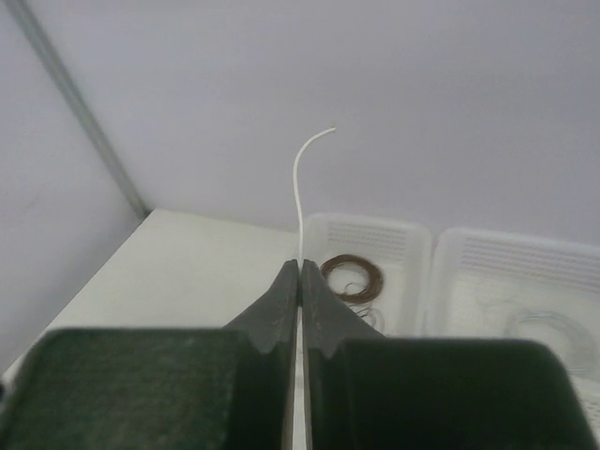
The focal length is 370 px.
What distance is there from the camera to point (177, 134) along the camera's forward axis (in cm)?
82.6

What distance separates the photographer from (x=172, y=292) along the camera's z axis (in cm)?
83.7

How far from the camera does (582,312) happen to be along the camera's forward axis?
0.662 meters

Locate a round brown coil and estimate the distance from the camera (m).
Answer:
[353,277], 0.789 m

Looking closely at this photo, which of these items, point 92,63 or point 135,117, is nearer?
point 92,63

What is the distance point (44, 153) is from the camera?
815 millimetres

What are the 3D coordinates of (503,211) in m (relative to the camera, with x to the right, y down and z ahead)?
(0.367, -0.033, 0.656)

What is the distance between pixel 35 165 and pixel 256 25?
1.946ft

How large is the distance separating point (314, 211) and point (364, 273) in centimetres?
17.9

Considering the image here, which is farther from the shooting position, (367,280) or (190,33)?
(367,280)

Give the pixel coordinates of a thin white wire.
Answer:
[294,178]

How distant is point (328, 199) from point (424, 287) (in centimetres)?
27.8

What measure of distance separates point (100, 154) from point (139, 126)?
174 mm

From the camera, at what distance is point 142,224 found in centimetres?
103.3

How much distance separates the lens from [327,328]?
0.259 feet

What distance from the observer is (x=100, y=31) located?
27.64 inches

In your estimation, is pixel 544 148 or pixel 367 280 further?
pixel 367 280

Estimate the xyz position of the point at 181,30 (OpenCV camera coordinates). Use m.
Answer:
(-0.210, -0.350, 0.637)

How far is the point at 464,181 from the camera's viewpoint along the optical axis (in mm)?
644
